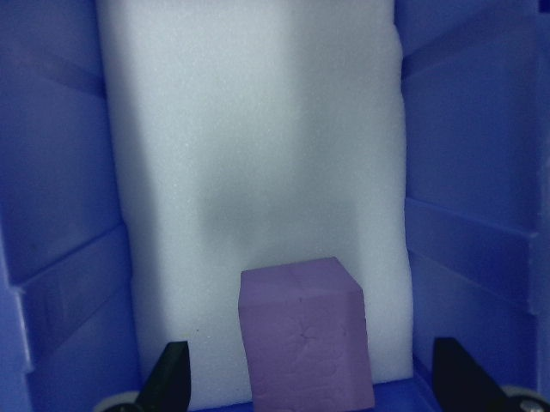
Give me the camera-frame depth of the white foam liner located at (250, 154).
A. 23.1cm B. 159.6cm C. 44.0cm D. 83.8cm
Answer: A
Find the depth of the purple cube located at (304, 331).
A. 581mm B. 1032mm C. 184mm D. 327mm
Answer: C
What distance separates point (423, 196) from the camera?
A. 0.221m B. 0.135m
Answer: A
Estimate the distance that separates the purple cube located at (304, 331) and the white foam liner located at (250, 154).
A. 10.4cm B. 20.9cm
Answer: A
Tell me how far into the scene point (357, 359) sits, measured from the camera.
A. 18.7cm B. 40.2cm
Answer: A
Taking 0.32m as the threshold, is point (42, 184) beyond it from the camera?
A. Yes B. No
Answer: B
